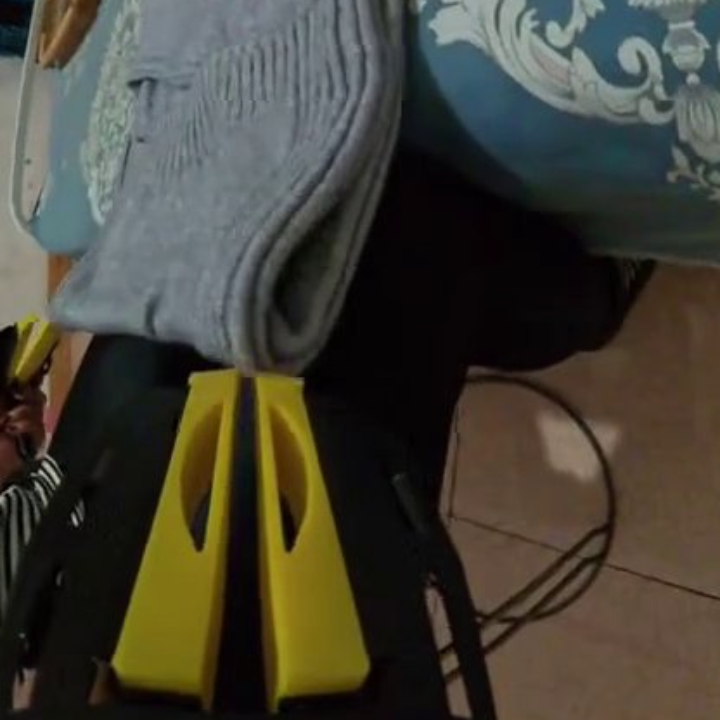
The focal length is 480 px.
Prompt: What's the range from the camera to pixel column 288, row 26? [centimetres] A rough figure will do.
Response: 30

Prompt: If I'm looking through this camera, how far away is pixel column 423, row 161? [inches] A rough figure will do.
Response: 12

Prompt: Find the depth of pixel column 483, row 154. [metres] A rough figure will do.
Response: 0.28

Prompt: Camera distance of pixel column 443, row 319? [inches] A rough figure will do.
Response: 11

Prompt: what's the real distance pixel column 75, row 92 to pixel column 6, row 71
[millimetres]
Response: 2633

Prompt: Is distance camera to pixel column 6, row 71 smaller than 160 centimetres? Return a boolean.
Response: false

